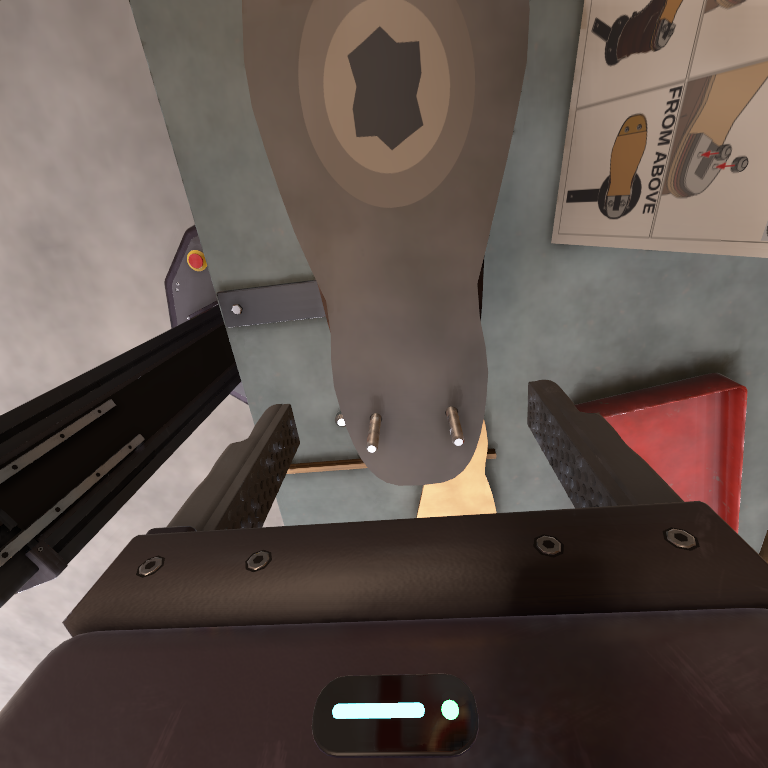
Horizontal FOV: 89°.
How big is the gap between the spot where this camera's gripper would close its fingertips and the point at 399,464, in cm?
7.5

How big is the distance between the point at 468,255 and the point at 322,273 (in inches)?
2.72

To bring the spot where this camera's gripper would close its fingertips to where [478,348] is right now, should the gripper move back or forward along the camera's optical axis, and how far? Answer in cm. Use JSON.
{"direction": "forward", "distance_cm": 3.5}

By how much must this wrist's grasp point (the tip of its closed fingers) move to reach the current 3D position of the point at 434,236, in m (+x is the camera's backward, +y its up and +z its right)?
(-0.015, 0.079, 0.013)

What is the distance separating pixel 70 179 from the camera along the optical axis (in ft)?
3.57

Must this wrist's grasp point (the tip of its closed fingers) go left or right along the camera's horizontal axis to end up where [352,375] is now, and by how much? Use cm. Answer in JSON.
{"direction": "left", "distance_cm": 2.7}

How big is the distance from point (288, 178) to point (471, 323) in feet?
0.35

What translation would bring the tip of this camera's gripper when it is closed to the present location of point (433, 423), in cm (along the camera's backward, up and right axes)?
(-5.4, -1.0, 1.7)

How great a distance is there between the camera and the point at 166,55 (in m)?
0.34

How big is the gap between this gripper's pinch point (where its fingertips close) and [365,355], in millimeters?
52

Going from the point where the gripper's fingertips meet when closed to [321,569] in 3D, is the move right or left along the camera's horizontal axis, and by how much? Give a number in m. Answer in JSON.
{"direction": "left", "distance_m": 0.021}

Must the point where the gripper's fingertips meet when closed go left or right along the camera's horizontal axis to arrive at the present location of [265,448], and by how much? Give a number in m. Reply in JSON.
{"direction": "left", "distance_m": 0.051}

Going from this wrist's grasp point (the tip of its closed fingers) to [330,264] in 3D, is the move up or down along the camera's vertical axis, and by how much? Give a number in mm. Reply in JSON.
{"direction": "up", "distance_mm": 69}

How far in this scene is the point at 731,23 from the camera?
24.0 cm

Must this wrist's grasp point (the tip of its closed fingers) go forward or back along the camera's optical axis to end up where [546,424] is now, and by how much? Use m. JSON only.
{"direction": "back", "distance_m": 0.027}

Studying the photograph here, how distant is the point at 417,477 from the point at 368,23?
212 millimetres

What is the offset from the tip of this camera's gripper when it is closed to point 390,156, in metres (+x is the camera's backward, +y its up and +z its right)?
(-0.002, 0.109, -0.007)

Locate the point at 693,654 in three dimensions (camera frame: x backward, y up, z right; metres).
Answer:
(-0.047, -0.033, 0.037)

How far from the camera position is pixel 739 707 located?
4.2cm

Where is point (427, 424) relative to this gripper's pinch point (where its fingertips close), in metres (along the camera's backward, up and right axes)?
(-0.055, -0.010, 0.014)
